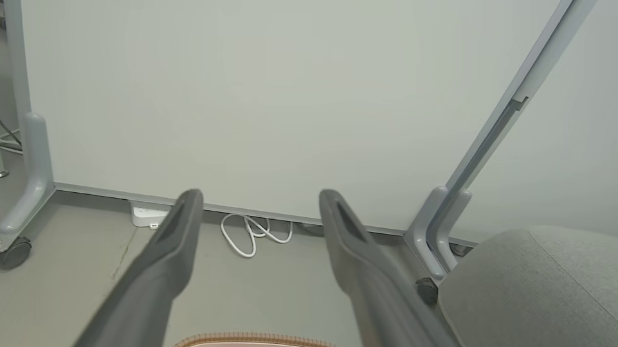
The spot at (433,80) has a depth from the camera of 68.8 cm.
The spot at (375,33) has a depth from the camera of 61.0 cm.
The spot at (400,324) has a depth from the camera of 6.3 cm.
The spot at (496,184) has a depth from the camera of 88.7 cm.
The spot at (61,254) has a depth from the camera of 58.5 cm.
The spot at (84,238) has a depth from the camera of 63.7 cm.
